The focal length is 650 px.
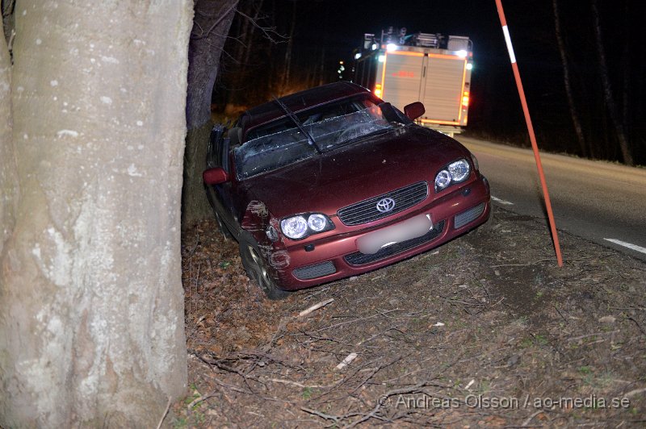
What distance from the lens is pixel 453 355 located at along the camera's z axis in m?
4.41

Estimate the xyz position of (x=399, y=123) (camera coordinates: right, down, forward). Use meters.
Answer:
(0.83, -0.99, 7.11)

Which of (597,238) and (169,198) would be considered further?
(597,238)

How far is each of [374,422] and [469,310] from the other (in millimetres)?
1533

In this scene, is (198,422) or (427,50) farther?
(427,50)

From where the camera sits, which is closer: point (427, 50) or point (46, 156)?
point (46, 156)

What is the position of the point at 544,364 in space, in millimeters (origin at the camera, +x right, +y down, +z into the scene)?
(1370, 931, 4023)

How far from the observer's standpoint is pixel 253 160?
684 cm

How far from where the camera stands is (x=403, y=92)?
18.5 meters

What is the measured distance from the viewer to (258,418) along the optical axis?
3.93m

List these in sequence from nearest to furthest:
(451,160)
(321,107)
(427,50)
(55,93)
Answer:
(55,93)
(451,160)
(321,107)
(427,50)

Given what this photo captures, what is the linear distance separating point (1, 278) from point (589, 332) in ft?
11.7

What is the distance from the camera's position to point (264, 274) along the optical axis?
602cm

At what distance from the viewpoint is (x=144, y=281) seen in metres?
3.59

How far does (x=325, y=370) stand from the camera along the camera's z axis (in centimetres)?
460

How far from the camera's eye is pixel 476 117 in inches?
1642

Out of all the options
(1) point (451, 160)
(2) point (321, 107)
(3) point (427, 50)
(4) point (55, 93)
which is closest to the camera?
(4) point (55, 93)

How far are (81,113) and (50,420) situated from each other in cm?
168

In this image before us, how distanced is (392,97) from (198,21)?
412 inches

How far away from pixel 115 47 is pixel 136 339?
62.5 inches

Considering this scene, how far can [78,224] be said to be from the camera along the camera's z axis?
3.39 m

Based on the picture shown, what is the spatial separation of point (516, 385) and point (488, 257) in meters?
2.22

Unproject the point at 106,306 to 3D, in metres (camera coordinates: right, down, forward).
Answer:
(-1.17, 0.50, 3.52)
